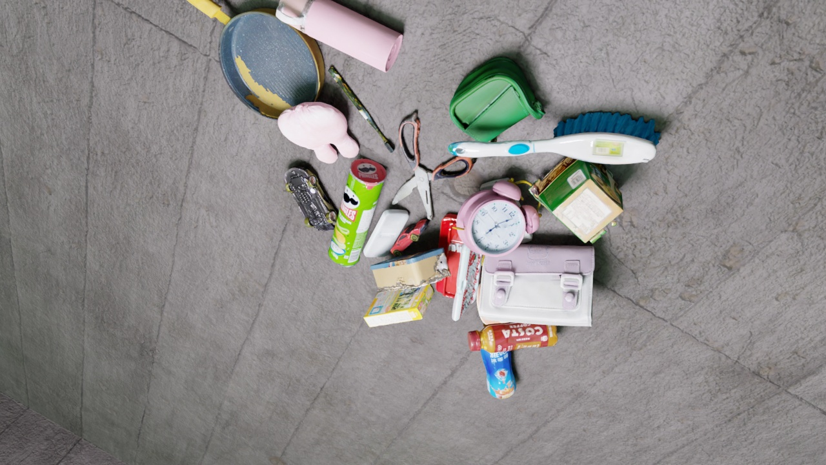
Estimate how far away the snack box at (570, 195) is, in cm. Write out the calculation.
Edges: (552, 168), (613, 223)
Real size ≈ 13.1 cm
Size in the image = √((613 − 552)² + (223 − 168)²) = 82 px
Focal length ≈ 590 px
Distance = focal length × real size ÷ size in the image = 590 × 13.1 ÷ 82 = 94.3 cm
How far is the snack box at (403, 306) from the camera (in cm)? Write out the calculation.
Edges: (368, 308), (431, 298)
Real size ≈ 13.8 cm
Size in the image = √((431 − 368)² + (308 − 298)²) = 64 px
Distance = focal length × real size ÷ size in the image = 590 × 13.8 ÷ 64 = 127.2 cm
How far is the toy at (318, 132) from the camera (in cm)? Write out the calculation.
Edges: (285, 110), (356, 156)
Real size ≈ 15.4 cm
Size in the image = √((356 − 285)² + (156 − 110)²) = 85 px
Distance = focal length × real size ÷ size in the image = 590 × 15.4 ÷ 85 = 106.9 cm
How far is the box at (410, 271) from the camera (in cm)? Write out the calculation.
Edges: (374, 279), (447, 263)
Real size ≈ 14.8 cm
Size in the image = √((447 − 374)² + (279 − 263)²) = 75 px
Distance = focal length × real size ÷ size in the image = 590 × 14.8 ÷ 75 = 116.4 cm
